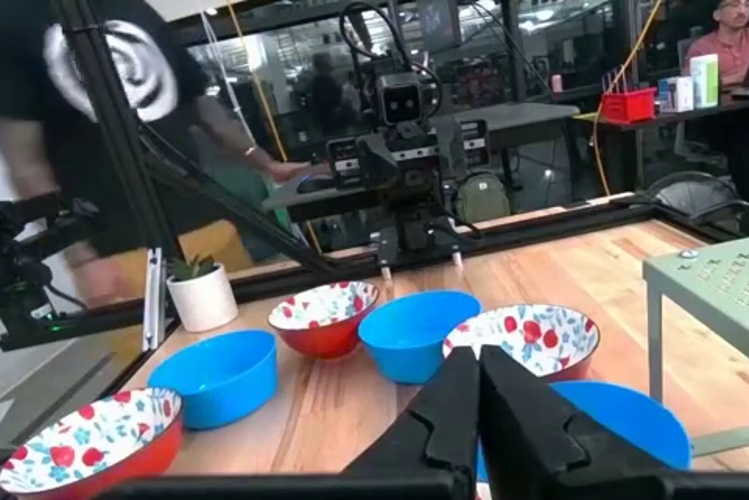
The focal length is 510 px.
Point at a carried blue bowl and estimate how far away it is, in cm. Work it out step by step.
Position in the image: (618, 405)
Endpoints: (581, 381), (690, 452)
Span in pixels = √((690 - 581)² + (452 - 381)²) = 130 px
Physical span ≈ 7.9 cm
Distance from the camera = focal length × physical span / span in pixels = 510 × 7.9 / 130 = 31.0 cm
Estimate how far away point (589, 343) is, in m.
0.377
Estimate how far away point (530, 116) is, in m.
1.317
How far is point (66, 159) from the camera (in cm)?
213.7
